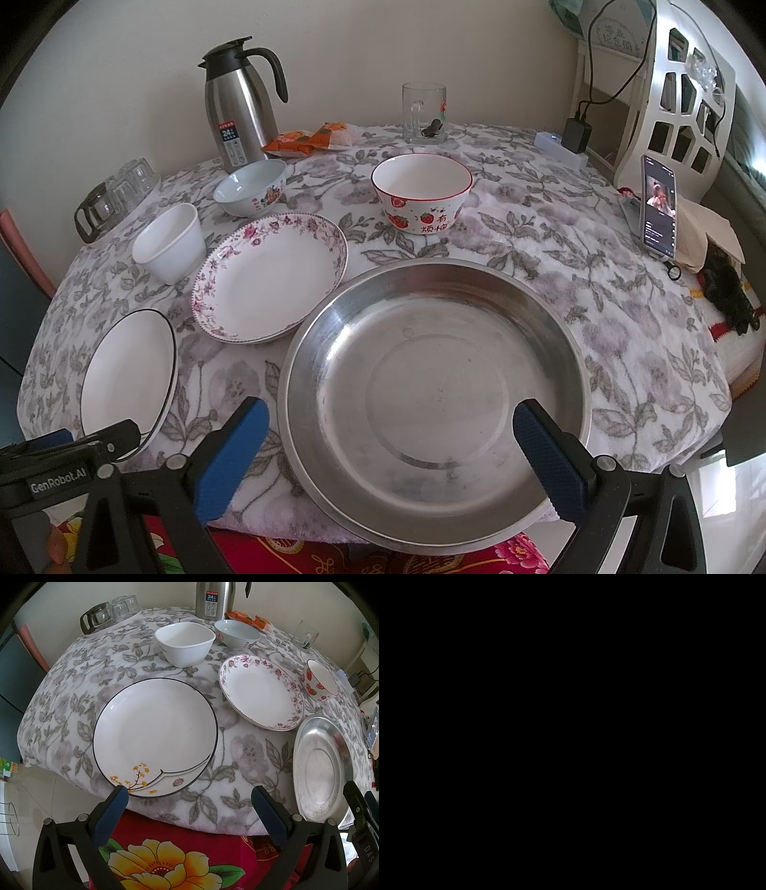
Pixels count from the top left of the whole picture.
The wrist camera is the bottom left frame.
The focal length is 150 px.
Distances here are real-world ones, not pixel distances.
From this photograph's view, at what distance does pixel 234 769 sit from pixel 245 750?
0.112ft

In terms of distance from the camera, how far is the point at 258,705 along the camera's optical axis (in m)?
0.232

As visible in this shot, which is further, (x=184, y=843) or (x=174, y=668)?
(x=174, y=668)

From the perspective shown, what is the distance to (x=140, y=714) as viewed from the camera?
8.75 inches

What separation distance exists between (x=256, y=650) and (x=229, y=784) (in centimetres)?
33.9

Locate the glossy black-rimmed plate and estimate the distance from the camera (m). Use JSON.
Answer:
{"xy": [155, 737], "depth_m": 0.211}

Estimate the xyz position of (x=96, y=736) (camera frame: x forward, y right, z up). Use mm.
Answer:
(188, -140, 14)

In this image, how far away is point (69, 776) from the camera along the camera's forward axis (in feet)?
0.632

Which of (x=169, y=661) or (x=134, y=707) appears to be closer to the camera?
(x=134, y=707)

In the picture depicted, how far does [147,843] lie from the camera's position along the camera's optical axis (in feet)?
0.505

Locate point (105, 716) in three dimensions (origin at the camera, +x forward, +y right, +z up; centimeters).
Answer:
(20.2, -13.5, 4.5)

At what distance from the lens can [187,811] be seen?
0.596 feet

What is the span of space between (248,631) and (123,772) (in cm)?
42.1

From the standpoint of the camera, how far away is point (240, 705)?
0.756 ft

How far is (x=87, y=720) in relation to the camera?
0.739 feet

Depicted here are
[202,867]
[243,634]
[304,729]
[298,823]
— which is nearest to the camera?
[298,823]

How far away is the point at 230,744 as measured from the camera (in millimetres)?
213

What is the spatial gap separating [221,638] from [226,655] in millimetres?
43
